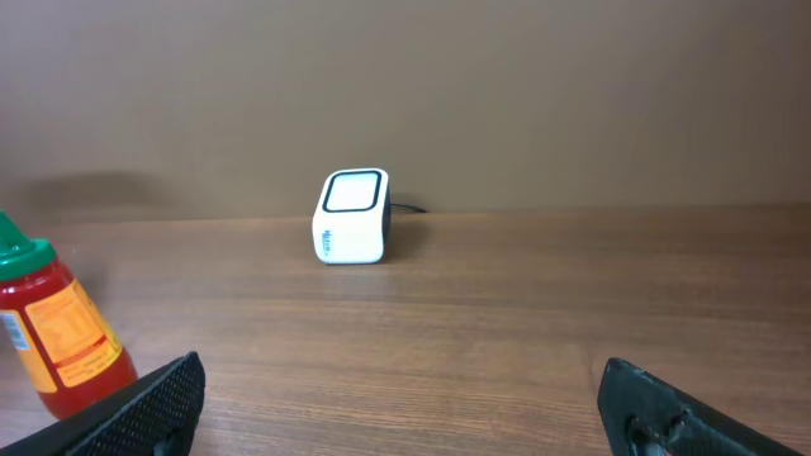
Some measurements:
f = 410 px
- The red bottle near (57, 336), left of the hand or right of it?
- left
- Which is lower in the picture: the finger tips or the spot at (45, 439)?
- the spot at (45, 439)
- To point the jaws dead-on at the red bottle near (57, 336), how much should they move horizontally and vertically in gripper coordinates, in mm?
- left 248 mm, then down 122 mm
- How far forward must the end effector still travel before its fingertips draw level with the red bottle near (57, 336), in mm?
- 159 mm
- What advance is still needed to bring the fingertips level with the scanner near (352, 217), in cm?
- 39.5 cm
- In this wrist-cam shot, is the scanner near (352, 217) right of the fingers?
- no
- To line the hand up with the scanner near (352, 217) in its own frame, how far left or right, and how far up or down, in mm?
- left 63 mm, then down 129 mm
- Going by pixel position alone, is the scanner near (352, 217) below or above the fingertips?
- above
